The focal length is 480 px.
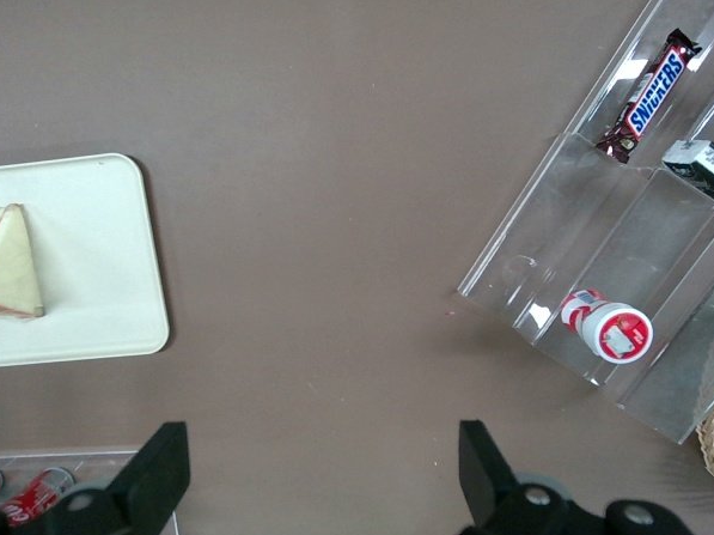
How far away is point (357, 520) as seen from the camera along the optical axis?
663 mm

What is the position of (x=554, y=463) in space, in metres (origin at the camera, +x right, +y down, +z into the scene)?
(0.260, 0.259, 0.632)

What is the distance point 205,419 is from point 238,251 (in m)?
0.238

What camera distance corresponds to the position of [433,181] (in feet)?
1.883

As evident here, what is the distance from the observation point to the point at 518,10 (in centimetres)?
53.3

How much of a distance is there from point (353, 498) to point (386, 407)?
141 mm

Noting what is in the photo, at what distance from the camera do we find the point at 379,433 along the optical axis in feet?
2.092

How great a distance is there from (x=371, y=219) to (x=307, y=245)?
0.282 ft

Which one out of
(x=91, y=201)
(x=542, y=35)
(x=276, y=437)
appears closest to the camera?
(x=542, y=35)

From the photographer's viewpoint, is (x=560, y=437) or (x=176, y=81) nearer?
(x=176, y=81)

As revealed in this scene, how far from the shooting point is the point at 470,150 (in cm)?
56.5

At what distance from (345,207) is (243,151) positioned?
142 mm

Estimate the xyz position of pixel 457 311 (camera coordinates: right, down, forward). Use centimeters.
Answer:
(12.7, 5.6, 60.1)

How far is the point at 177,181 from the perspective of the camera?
0.592 m

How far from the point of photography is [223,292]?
61.4 cm

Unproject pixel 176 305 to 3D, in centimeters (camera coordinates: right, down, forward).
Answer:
(-23.6, 5.0, 62.3)

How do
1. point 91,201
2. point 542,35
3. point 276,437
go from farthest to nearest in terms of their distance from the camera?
point 276,437, point 91,201, point 542,35

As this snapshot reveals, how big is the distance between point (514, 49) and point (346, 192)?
25.1 cm

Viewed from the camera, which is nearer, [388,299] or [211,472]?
[388,299]

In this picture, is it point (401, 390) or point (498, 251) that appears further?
point (401, 390)

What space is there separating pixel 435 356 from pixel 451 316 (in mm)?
56

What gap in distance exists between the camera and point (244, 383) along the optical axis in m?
0.638

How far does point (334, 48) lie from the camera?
1.811ft
